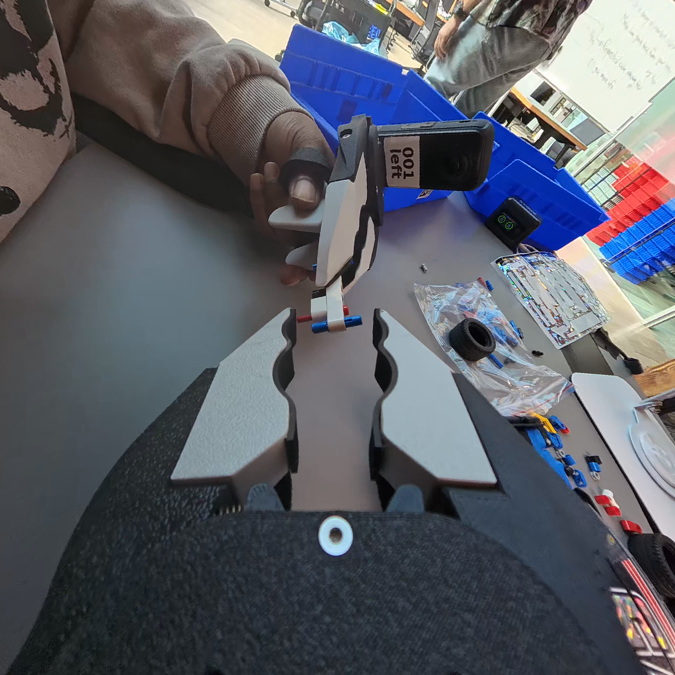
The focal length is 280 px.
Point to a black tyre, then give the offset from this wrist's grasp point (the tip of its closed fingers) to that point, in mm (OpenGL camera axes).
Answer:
(471, 339), offset (133, -17, -130)

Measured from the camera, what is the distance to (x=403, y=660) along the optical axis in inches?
1.48

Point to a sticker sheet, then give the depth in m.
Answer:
(547, 296), 0.440 m

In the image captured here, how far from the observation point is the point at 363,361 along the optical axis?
23.8 centimetres

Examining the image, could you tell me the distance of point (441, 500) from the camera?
0.209ft

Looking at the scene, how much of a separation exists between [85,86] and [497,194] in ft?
1.919

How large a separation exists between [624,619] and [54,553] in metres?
0.250

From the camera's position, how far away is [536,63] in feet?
4.839

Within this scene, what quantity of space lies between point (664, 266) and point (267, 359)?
5.684 meters

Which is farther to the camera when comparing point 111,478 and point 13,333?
point 13,333

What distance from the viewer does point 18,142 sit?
0.539 feet

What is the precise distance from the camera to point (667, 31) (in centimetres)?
185.9

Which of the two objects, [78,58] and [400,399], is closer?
[400,399]

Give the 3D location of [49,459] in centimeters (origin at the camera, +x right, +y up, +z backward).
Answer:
(-13.1, -5.5, -12.9)

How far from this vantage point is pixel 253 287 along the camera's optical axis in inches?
9.06

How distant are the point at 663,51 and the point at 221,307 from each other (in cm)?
344.7

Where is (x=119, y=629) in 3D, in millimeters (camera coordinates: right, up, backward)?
(-31, -41, -40)

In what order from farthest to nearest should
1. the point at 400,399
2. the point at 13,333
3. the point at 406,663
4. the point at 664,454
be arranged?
the point at 664,454
the point at 13,333
the point at 400,399
the point at 406,663

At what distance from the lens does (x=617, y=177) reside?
3991 mm
